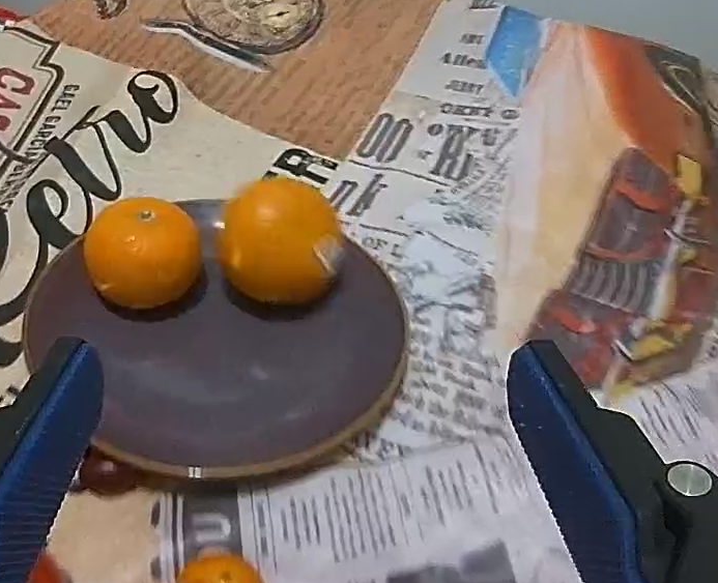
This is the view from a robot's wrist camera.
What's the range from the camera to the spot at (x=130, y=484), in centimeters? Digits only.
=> 25.9
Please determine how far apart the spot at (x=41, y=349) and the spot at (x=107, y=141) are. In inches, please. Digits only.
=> 7.2
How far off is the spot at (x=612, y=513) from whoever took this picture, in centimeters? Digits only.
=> 7.8
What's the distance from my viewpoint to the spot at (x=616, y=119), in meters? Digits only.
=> 0.463
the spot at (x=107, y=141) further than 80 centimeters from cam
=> No
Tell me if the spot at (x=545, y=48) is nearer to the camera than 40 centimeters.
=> No
